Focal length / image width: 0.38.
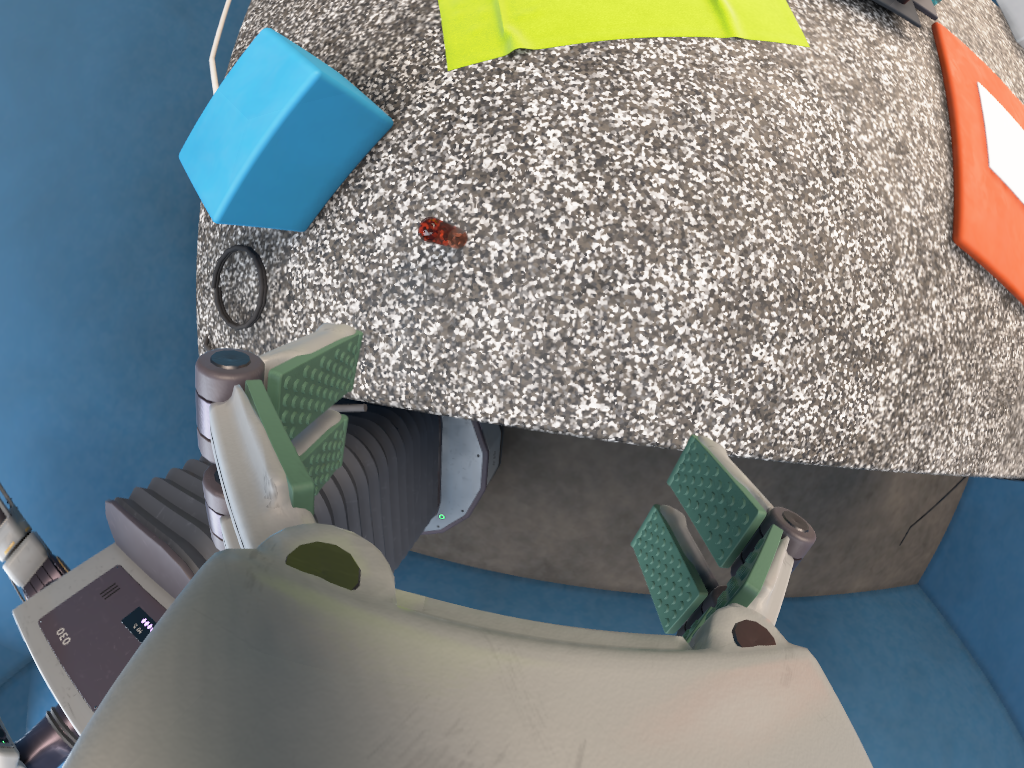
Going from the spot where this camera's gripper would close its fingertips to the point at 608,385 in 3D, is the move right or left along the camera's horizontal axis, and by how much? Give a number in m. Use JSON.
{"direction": "right", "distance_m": 0.105}

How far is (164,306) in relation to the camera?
3.452ft

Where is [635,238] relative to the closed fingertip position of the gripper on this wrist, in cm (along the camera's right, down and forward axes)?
(12.9, -17.5, 24.8)

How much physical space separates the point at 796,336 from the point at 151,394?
182.8 centimetres

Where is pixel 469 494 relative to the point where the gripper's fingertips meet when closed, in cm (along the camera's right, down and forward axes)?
(-12.3, 29.6, 96.7)

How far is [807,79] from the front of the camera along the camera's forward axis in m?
0.273

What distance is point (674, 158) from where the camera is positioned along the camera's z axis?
1.129ft

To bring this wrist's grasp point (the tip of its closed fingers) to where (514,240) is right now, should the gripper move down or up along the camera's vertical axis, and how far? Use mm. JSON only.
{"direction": "up", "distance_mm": 177}

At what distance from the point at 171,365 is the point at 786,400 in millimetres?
1824

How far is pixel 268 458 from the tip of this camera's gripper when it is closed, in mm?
88

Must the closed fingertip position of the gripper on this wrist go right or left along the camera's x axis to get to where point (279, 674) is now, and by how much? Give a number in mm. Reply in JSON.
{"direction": "left", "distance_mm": 18}

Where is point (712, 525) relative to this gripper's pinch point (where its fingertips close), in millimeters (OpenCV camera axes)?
(57, 17, -31)

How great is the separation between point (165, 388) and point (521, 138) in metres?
1.579

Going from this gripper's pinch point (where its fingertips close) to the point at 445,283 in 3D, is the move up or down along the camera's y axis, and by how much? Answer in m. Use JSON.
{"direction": "up", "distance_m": 0.137}

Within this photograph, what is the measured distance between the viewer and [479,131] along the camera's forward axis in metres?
0.377

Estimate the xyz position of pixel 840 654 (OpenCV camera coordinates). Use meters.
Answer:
(1.272, 1.048, 0.863)

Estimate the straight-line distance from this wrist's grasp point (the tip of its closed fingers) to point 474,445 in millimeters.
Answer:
942

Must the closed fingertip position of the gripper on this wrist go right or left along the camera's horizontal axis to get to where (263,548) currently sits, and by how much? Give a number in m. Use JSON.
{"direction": "left", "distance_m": 0.027}

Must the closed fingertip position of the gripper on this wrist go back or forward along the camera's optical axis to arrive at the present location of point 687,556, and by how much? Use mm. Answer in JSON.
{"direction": "back", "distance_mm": 21}

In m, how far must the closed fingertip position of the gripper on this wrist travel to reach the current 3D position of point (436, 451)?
0.956
